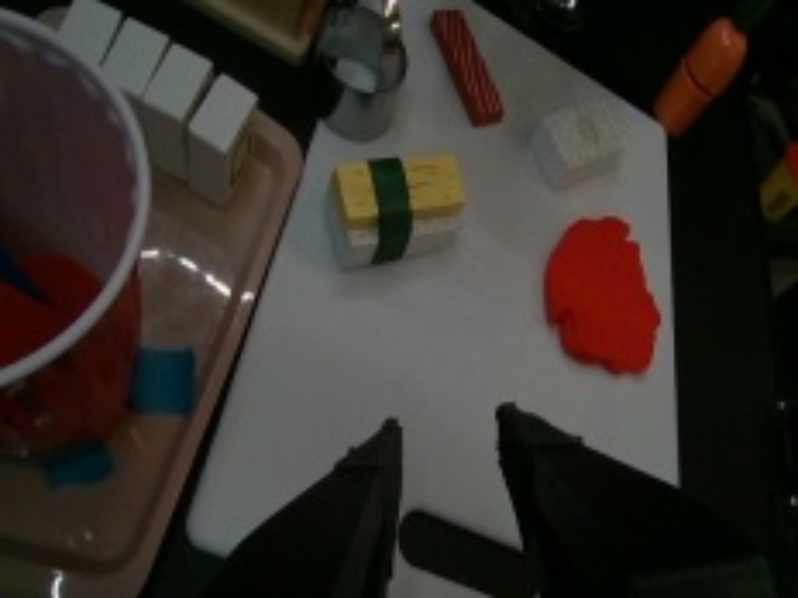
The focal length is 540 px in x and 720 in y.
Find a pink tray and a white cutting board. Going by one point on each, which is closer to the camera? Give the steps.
Pink tray: pixel (84, 551), depth ≈ 21.2 cm
White cutting board: pixel (438, 341), depth ≈ 30.5 cm
Compare the depths: 21.2 < 30.5
Closer to the camera: pink tray
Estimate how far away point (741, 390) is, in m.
0.388
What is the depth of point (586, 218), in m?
0.381
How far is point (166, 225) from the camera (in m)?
0.270
